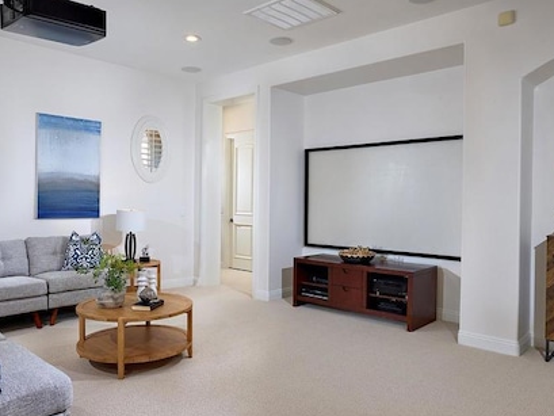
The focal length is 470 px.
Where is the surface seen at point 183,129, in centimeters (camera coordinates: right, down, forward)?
(-135, -114, 678)

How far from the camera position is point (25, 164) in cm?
519

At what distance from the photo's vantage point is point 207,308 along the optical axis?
5432 millimetres

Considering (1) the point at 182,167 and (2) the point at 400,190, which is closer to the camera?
(2) the point at 400,190

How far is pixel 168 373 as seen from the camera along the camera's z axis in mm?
3408

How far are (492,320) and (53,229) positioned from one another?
4.72m

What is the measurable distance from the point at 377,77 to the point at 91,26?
3437mm

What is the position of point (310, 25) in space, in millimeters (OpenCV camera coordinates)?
(330, -1783, 4596)

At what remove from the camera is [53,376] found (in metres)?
2.22

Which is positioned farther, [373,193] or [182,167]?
[182,167]

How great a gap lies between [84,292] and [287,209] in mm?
2632

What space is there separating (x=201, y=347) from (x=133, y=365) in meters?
0.62

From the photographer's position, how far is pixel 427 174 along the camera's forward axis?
5151mm

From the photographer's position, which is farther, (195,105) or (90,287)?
(195,105)

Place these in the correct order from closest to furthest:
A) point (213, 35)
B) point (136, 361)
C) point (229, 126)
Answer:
point (136, 361), point (213, 35), point (229, 126)

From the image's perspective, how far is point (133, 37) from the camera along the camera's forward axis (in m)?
4.98

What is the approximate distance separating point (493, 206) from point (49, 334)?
419 centimetres

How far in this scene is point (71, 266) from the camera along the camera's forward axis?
5.08m

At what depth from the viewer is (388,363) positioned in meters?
3.72

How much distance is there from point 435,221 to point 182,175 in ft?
11.7

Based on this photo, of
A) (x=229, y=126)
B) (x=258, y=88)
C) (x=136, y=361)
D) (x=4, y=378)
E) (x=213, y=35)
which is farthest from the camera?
(x=229, y=126)

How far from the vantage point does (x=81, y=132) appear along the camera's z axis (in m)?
5.63

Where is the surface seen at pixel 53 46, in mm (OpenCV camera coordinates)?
(-2543, -1832, 5300)
